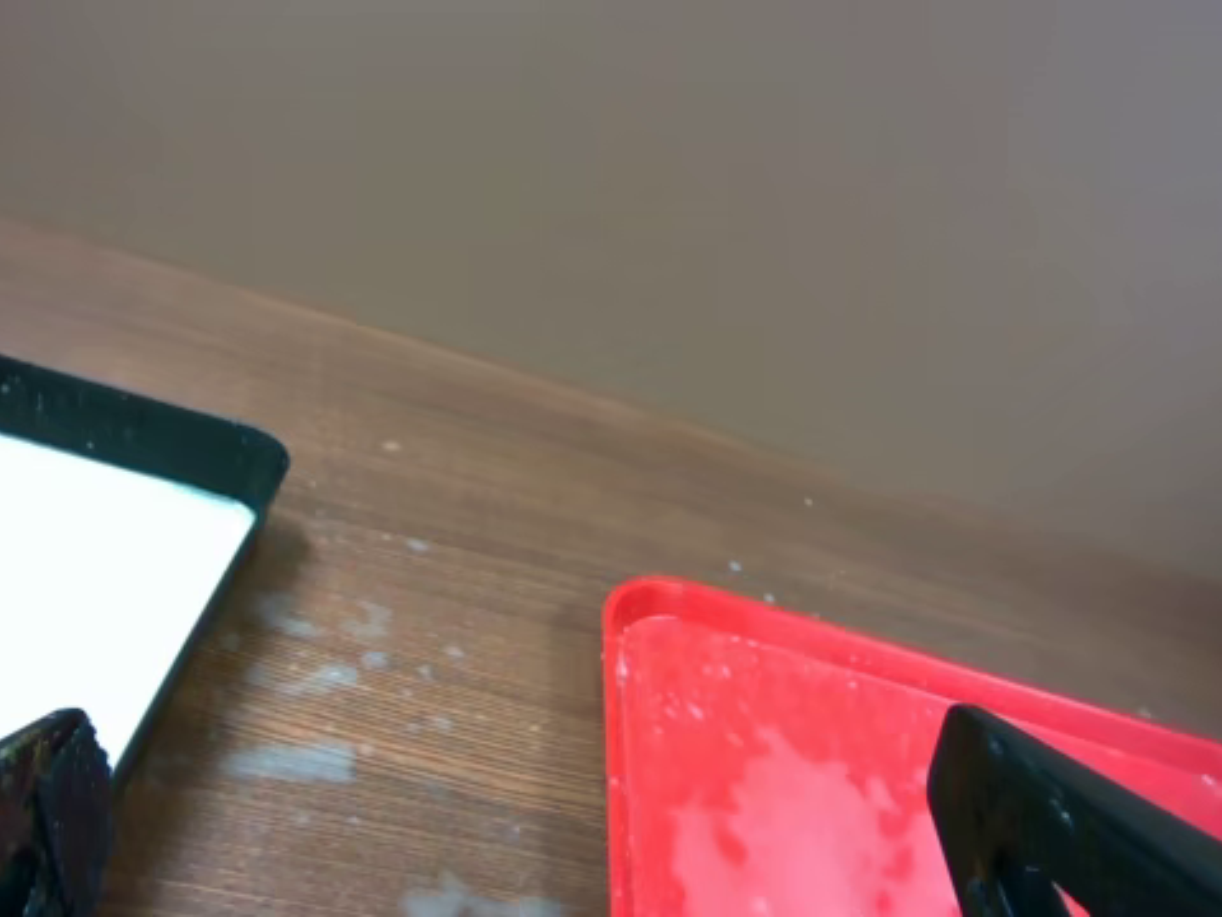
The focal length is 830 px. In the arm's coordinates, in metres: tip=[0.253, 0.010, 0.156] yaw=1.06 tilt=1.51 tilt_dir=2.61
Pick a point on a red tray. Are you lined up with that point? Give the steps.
Red tray: at (770, 711)
Spot straight below the gripper: below the picture
Error right in the picture ≈ 0.172 m
Error up in the picture ≈ 0.204 m
Picture right, in the arm's axes = (cos(yaw), sin(yaw)) = (cos(1.06), sin(1.06)) = (0.489, 0.872)
Picture up, in the arm's axes = (-sin(yaw), cos(yaw)) = (-0.872, 0.489)
Move = error right × picture right + error up × picture up = 0.172 × (0.489, 0.872) + 0.204 × (-0.872, 0.489) = (-0.094, 0.250) m
New position = tip + move = (0.253, 0.010) + (-0.094, 0.250) = (0.159, 0.260) m
Length of the move = √((-0.094)² + 0.250²) = 0.267 m
Lined up (within 0.02 m)? 0.267 ≥ 0.02, so no
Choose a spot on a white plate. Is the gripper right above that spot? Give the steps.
White plate: at (36, 561)
Spot straight below the gripper: below the picture
Error right in the picture ≈ -0.142 m
Error up in the picture ≈ 0.186 m
Picture right, in the arm's axes = (cos(yaw), sin(yaw)) = (cos(1.06), sin(1.06)) = (0.489, 0.872)
Picture up, in the arm's axes = (-sin(yaw), cos(yaw)) = (-0.872, 0.489)
Move = error right × picture right + error up × picture up = -0.142 × (0.489, 0.872) + 0.186 × (-0.872, 0.489) = (-0.232, -0.033) m
New position = tip + move = (0.253, 0.010) + (-0.232, -0.033) = (0.021, -0.023) m
Length of the move = √((-0.232)² + (-0.033)²) = 0.234 m
Lined up (within 0.02 m)? 0.234 ≥ 0.02, so no
